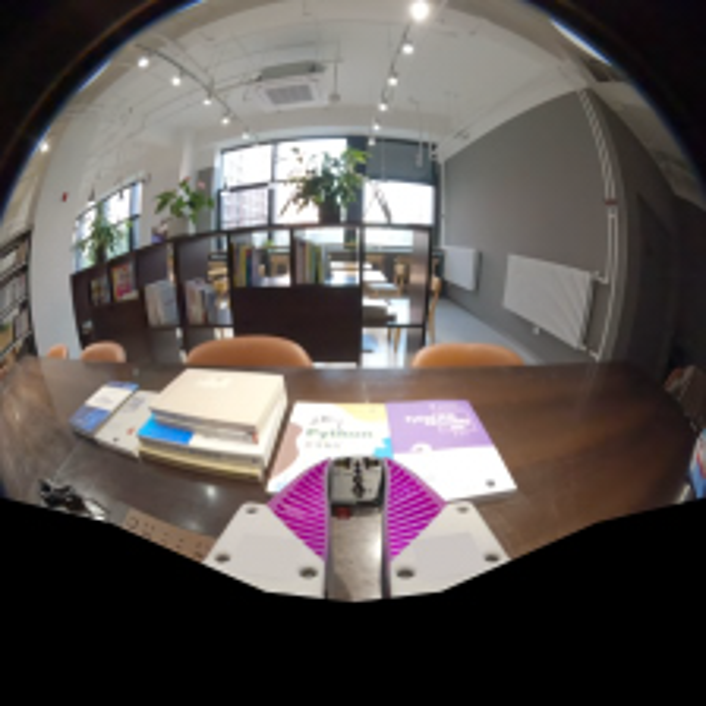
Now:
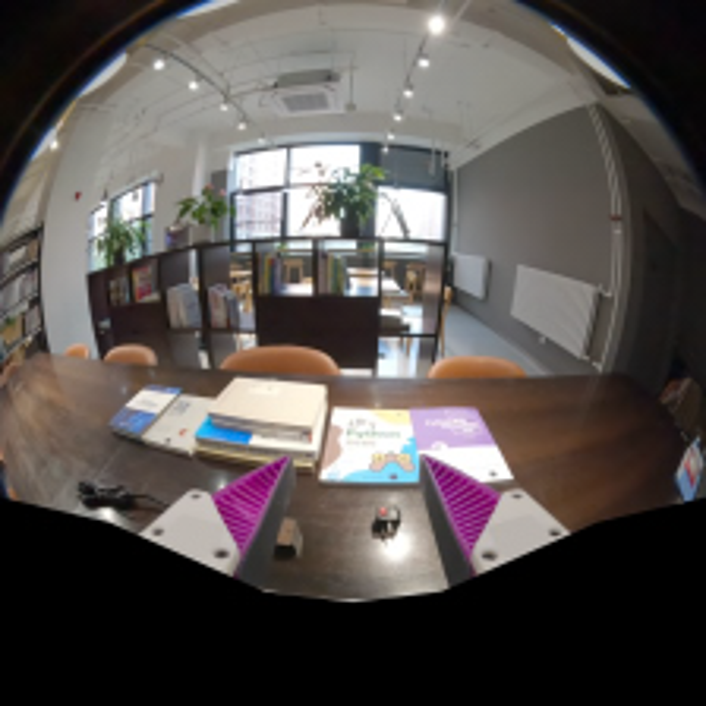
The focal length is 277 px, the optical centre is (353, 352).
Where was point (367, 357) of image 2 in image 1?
[350, 351]
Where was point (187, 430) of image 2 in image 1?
[134, 428]
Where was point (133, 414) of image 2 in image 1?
[90, 411]
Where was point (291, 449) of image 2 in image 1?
[234, 451]
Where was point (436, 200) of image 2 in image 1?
[424, 192]
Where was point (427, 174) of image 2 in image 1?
[414, 167]
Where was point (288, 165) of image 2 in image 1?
[273, 161]
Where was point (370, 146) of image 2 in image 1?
[356, 140]
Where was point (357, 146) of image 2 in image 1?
[343, 140]
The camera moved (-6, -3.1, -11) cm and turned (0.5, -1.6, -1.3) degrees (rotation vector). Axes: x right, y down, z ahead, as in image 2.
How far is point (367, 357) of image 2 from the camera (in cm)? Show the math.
In image 1: (350, 351)
Lens distortion: small
Without the rotation = (350, 351) rotated by (-0.5, 1.6, 1.3) degrees = (358, 353)
Parallax in x = 358 - 367 = -9 px, too small to triangulate
Depth by eye ≈ 171.6 cm
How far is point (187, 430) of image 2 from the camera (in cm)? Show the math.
In image 1: (134, 428)
Lens distortion: too large to triangulate
Depth by eye ≈ 55.7 cm
